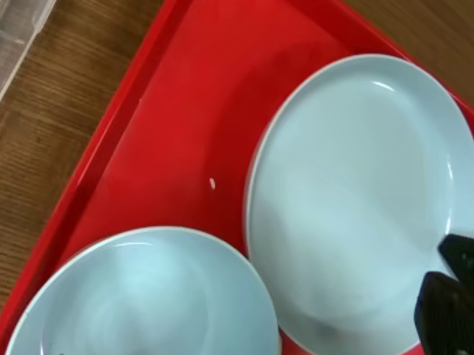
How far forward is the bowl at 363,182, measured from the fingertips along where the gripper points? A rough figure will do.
18 centimeters
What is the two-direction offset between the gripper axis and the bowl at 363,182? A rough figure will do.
10 centimeters right; 8 centimeters down
